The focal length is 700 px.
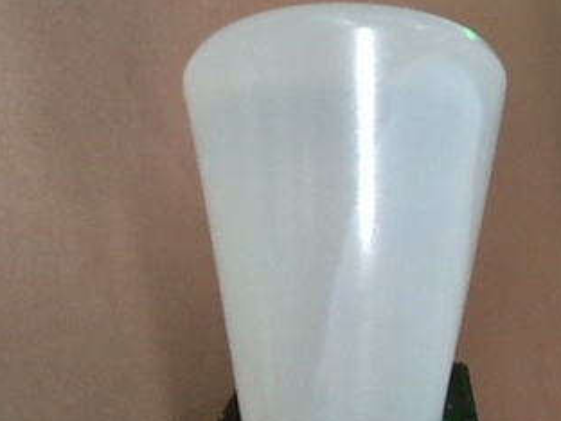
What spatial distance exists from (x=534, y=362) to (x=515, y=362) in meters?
0.020

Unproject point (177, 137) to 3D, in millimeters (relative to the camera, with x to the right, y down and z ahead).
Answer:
(-51, -38, 367)

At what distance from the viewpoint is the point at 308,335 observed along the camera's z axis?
0.416 ft

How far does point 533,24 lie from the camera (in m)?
0.491

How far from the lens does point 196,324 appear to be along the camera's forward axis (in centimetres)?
37.4

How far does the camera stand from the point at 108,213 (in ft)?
1.159

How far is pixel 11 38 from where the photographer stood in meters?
0.331

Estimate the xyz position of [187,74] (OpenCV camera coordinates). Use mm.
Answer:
(-18, -27, 142)

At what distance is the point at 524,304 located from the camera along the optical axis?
1.596ft

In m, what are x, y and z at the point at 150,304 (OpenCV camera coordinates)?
(-0.062, 0.046, 0.364)

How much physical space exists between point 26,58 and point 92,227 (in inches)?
3.28

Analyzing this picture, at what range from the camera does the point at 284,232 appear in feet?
0.416

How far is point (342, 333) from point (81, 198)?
24.6 cm

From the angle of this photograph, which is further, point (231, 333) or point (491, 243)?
point (491, 243)

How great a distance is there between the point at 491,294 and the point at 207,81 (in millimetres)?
382

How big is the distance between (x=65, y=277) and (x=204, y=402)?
3.71 inches

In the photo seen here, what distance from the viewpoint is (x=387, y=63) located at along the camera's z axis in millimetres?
123

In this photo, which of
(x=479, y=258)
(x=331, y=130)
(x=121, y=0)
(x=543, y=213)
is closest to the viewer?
(x=331, y=130)

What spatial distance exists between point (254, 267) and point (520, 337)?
40.2cm

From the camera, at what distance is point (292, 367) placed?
129mm

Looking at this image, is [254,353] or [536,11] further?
[536,11]

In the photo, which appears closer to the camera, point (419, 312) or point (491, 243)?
point (419, 312)

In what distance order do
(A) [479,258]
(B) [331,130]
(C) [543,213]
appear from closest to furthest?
1. (B) [331,130]
2. (A) [479,258]
3. (C) [543,213]
